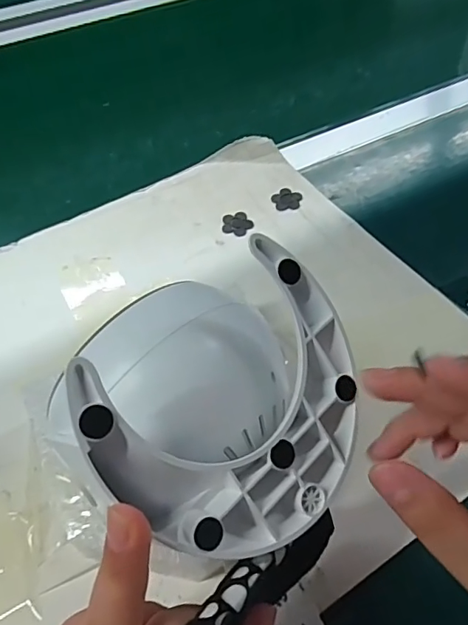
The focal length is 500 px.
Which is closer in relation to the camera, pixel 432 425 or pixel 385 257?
pixel 432 425

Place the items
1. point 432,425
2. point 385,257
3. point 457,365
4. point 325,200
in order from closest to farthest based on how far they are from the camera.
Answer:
1. point 457,365
2. point 432,425
3. point 385,257
4. point 325,200

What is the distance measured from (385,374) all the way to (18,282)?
0.989 feet

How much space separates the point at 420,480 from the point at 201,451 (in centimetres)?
8.4

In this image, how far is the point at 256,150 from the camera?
0.469 metres

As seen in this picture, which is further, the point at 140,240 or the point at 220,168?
the point at 220,168

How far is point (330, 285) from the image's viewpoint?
37.7 cm

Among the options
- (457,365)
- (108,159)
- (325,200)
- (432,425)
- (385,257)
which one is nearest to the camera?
(457,365)

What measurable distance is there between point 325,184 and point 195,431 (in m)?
0.319

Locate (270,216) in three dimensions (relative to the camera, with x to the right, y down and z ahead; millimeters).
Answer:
(31, -82, 425)

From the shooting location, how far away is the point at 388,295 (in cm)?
36.7

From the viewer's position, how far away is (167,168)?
1.594 feet

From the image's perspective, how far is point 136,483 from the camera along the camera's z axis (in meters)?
0.179

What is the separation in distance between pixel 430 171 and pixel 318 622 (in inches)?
14.67

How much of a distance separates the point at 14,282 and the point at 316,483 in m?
0.292

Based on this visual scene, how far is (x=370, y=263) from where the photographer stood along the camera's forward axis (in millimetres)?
390

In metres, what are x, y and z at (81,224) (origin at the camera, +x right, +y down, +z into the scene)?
(-0.130, -0.075, 0.424)

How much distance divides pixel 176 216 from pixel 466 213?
24.7 centimetres

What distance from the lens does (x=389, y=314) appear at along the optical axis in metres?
0.354

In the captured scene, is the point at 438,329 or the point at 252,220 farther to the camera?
the point at 252,220

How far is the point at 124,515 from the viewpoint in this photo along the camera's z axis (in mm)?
155

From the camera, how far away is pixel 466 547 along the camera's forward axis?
0.583 feet

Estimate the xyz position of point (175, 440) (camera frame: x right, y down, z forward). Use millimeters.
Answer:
(-23, 50, 195)
